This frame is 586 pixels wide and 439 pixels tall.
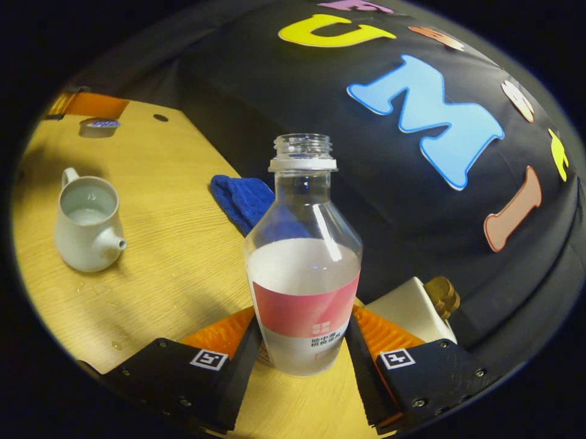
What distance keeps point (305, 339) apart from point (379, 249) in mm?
377

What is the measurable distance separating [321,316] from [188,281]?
16.3 centimetres

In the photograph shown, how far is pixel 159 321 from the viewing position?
115 millimetres

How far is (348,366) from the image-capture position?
0.656 ft

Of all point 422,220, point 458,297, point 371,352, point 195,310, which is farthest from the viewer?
point 422,220

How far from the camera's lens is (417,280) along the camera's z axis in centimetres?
30.1

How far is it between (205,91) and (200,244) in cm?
56.2

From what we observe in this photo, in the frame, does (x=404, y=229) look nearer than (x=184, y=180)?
No

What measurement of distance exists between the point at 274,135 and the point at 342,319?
44.0 centimetres

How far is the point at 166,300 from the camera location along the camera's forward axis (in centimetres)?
13.8

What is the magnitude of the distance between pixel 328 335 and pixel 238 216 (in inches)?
10.55

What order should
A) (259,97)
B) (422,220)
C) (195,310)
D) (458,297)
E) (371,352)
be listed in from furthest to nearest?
1. (259,97)
2. (422,220)
3. (458,297)
4. (195,310)
5. (371,352)

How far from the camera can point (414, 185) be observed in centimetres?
34.9

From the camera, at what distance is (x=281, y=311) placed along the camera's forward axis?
0.235ft

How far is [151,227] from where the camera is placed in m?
0.188

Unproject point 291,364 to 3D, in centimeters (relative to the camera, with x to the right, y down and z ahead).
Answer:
(-0.3, 10.4, 9.0)

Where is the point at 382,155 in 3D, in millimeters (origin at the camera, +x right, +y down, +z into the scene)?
(185, -154, 355)

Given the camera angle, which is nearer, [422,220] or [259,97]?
[422,220]

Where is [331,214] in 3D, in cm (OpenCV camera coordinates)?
(1.6, -0.2, 7.9)

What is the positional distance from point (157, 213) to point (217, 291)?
0.457 feet

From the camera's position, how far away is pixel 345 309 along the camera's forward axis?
7.8 cm

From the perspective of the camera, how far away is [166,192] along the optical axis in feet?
0.818

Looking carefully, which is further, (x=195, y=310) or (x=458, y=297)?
(x=458, y=297)
